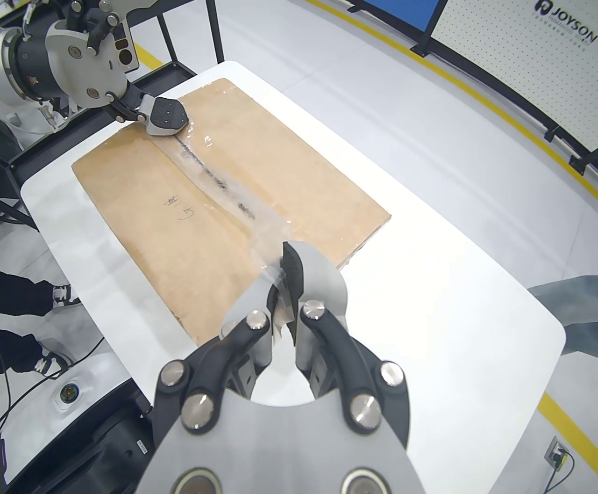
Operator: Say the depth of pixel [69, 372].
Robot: 568 millimetres.
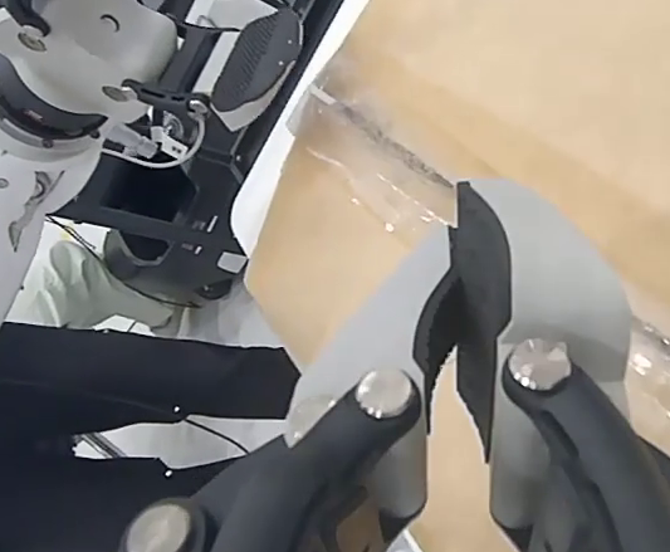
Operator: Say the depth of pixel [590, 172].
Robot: 193 millimetres.
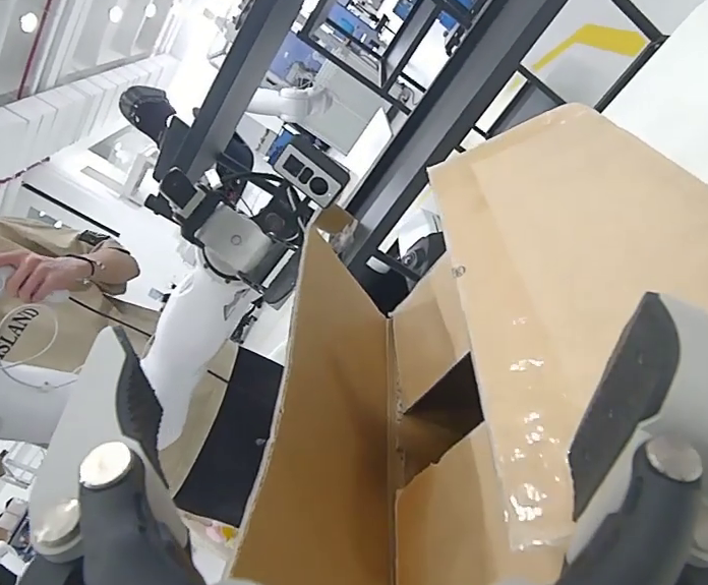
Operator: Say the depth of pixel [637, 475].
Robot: 63 millimetres.
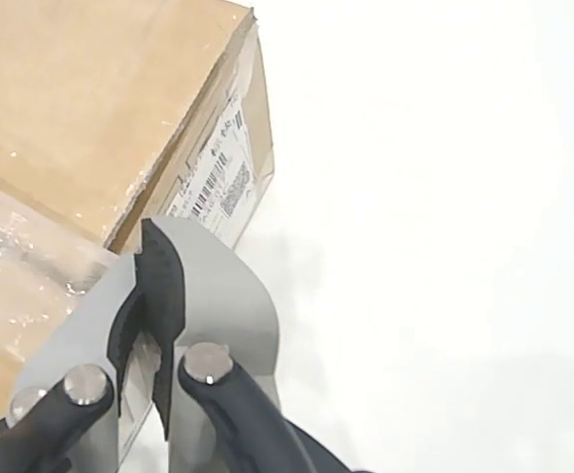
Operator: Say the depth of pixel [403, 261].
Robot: 322 millimetres.
